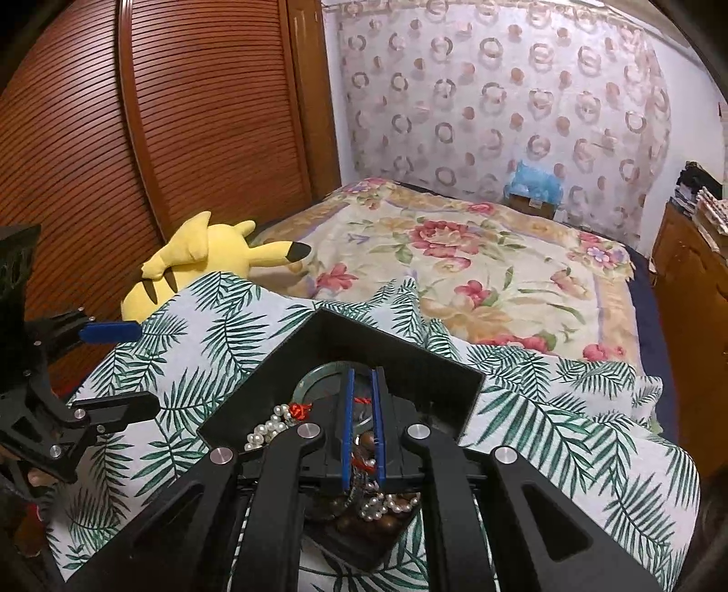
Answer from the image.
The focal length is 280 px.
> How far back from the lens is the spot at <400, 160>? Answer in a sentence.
The spot at <400, 160> sits about 1850 millimetres away.
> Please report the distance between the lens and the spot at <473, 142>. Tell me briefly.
1489 millimetres, roughly.
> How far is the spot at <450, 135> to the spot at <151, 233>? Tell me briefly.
Around 1767 millimetres, point to point.
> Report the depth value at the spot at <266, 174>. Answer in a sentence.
That's 1007 millimetres.
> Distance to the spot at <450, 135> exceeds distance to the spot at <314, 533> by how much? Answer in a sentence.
The spot at <450, 135> is 1417 millimetres farther back.
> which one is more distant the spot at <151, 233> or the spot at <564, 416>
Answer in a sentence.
The spot at <151, 233> is farther.
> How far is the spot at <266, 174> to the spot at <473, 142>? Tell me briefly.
roughly 1321 millimetres
